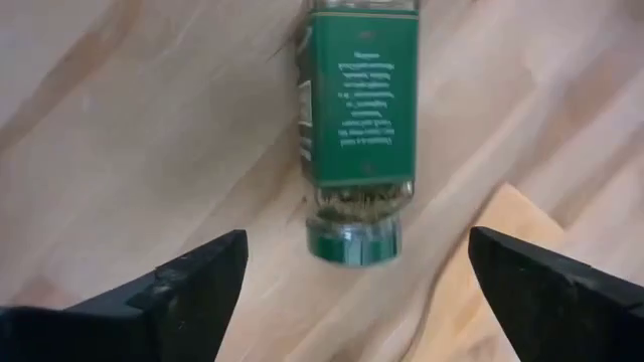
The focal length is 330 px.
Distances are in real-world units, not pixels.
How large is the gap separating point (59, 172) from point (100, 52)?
54mm

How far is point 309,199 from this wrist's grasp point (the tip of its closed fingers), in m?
0.040

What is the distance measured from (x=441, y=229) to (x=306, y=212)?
82 millimetres

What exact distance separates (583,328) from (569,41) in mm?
181

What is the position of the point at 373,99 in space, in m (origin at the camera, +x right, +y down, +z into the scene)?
(0.018, -0.031, 0.119)

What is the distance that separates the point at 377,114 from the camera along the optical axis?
121 millimetres

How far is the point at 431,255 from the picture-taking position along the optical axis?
19.3 cm

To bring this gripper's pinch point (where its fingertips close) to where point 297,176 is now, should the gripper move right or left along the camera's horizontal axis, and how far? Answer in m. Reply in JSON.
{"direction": "left", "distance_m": 0.024}

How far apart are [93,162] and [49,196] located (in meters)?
0.024

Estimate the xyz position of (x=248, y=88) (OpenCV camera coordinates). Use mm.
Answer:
(-35, -44, 149)

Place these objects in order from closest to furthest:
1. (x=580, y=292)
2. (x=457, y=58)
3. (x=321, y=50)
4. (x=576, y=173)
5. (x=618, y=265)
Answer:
(x=580, y=292)
(x=321, y=50)
(x=457, y=58)
(x=576, y=173)
(x=618, y=265)

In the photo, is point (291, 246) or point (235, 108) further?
point (291, 246)

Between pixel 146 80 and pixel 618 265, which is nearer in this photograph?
pixel 146 80

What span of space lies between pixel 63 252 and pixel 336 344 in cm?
14.9

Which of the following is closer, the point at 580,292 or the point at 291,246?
the point at 580,292

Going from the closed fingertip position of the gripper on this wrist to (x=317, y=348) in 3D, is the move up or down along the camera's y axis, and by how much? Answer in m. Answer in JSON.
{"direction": "down", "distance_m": 0.077}

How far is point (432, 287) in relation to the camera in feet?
0.652

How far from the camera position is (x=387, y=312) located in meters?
0.196

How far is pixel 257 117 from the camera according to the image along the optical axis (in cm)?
15.3

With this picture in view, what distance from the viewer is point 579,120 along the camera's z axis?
19.4 centimetres

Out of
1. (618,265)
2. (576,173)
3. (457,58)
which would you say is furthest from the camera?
(618,265)

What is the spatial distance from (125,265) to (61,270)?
2.7 centimetres

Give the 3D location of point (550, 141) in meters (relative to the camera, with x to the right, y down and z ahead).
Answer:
(0.136, -0.026, 0.193)

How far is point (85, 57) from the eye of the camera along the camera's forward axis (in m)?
0.132

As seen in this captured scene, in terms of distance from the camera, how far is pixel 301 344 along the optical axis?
0.188m

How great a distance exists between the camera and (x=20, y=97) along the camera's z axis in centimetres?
13.0

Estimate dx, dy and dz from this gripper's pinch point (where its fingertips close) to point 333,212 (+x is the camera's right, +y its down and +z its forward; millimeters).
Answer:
(-6, -8, 22)
